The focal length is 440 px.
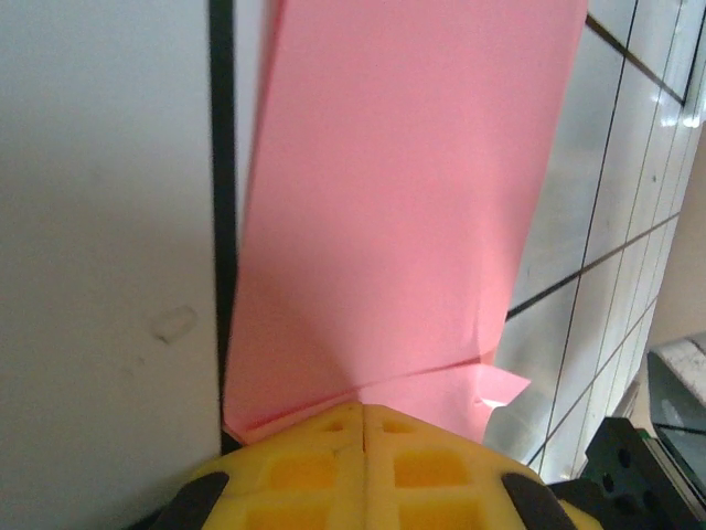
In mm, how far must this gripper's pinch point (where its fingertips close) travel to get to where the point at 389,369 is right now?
15

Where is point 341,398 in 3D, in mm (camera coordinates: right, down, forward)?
(-2, 27, 90)

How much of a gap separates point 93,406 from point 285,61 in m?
0.053

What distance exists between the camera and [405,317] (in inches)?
3.95

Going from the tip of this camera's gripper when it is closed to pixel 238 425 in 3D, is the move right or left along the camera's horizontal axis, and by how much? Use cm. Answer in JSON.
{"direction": "left", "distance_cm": 2.0}

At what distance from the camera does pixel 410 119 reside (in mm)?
88

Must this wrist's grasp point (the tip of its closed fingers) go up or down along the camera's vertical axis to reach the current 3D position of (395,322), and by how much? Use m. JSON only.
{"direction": "up", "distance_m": 0.022}

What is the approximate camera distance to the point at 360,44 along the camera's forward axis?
2.88 inches

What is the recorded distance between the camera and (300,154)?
6.9 centimetres

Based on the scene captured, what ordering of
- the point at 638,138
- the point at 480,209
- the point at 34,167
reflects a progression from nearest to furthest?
the point at 34,167, the point at 480,209, the point at 638,138

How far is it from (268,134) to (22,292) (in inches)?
1.44

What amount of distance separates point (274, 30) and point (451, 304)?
0.263 ft

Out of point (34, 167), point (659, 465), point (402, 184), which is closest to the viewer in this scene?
point (34, 167)

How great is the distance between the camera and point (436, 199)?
0.101 metres

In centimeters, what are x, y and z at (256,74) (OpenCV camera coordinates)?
(-1.3, -2.7, 6.0)

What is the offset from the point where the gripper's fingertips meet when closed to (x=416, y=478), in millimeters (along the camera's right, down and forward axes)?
(10, 1, -21)

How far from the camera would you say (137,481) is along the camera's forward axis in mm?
61

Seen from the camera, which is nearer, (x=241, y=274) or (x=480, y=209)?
(x=241, y=274)

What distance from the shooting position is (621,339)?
378mm

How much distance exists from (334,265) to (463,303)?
0.184 feet

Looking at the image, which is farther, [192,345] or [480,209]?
[480,209]

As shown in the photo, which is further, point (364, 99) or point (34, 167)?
point (364, 99)

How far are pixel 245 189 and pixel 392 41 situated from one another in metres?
0.041

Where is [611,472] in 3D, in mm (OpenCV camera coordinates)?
(99, 77, 163)

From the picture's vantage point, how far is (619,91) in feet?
0.642

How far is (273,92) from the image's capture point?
0.206 ft

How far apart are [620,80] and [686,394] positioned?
14.5 centimetres
